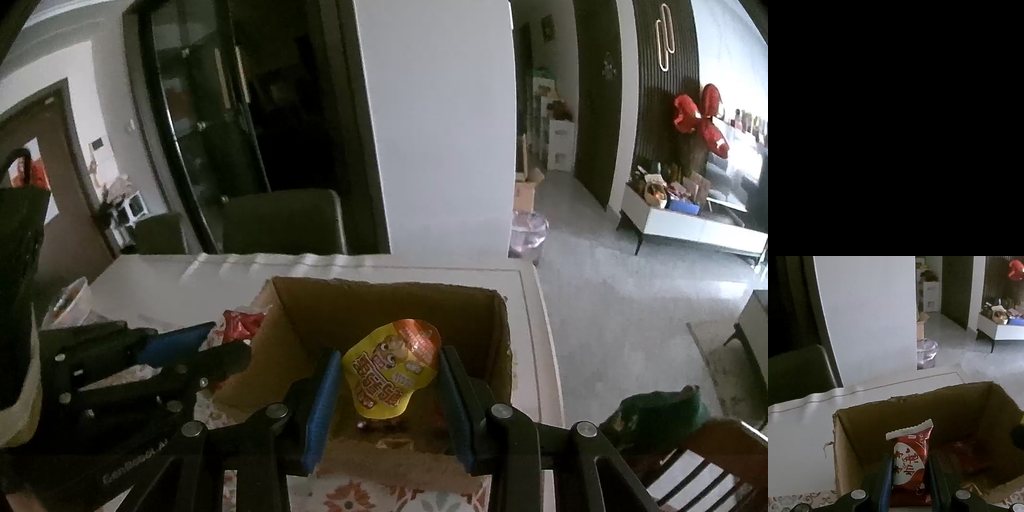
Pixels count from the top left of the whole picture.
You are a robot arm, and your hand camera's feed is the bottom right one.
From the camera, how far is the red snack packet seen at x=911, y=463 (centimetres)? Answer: 10
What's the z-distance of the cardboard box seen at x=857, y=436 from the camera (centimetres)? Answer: 26
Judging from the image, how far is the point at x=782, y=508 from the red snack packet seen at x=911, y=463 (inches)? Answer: 13
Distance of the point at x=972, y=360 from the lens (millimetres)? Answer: 1912
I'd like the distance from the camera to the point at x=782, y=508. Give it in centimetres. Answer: 25
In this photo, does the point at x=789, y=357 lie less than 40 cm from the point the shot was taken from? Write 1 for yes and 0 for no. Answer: 0
